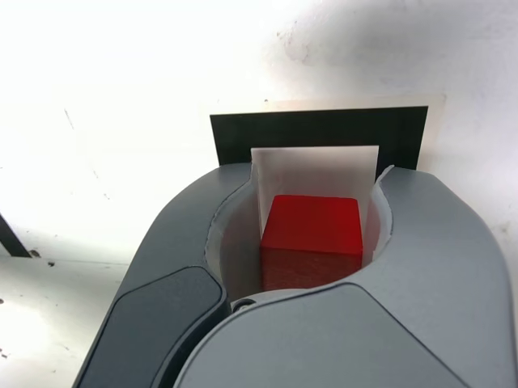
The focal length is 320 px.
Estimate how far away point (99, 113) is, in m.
0.16
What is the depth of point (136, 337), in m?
0.06
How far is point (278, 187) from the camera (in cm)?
17.0
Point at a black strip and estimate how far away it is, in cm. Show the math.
Position in the image: (391, 128)
Edges: (216, 148), (421, 140)
Size in the image = sqrt((421 - 216)^2 + (148 - 140)^2) = 205 px
Real size ≈ 9.7 cm
Distance = focal length * real size / size in the image = 320 * 9.7 / 205 = 15.1 cm
